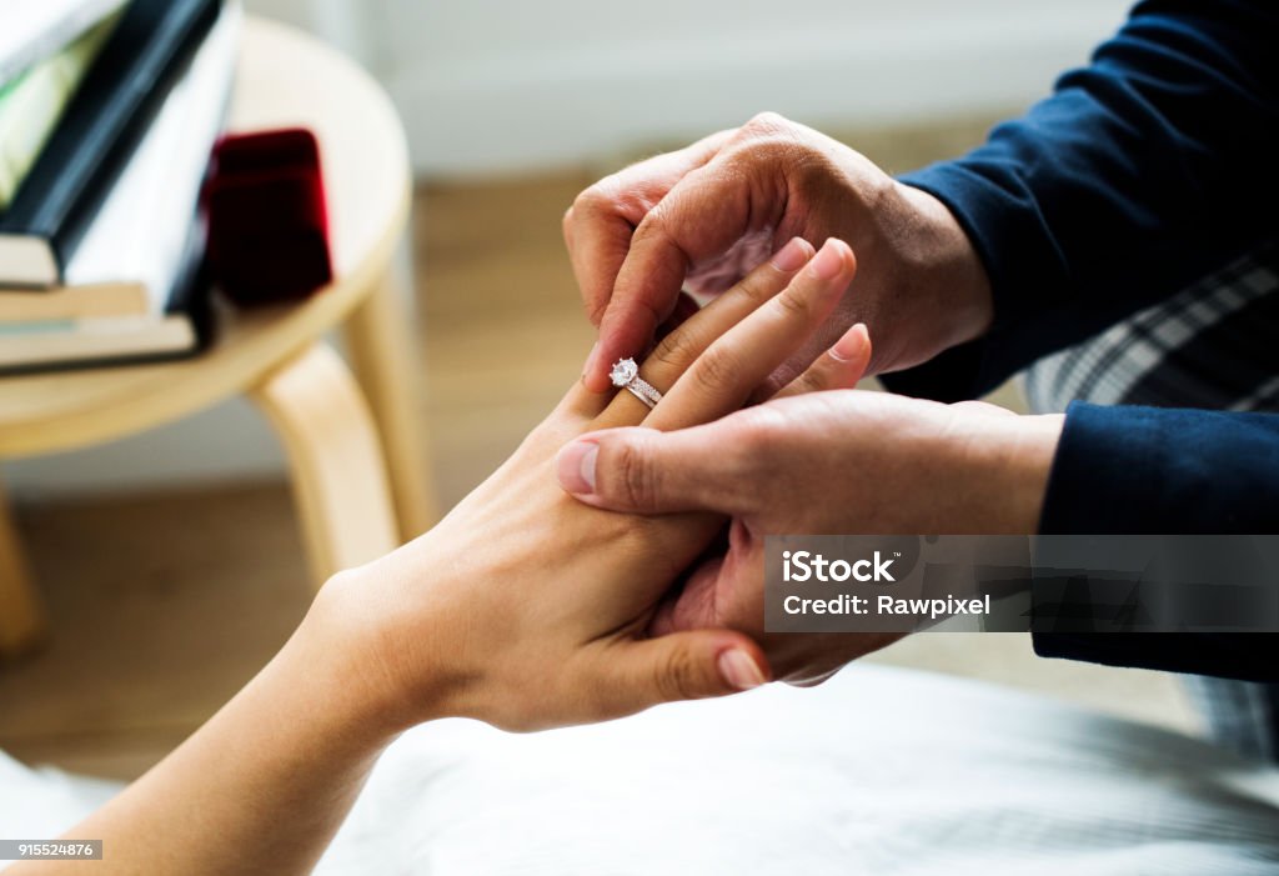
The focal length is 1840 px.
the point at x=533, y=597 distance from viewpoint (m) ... 0.48
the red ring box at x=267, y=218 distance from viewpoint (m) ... 0.61
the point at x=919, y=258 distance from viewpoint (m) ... 0.56
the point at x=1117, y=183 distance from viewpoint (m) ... 0.59
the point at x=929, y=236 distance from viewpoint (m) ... 0.56
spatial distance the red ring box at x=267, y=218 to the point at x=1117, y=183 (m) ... 0.28
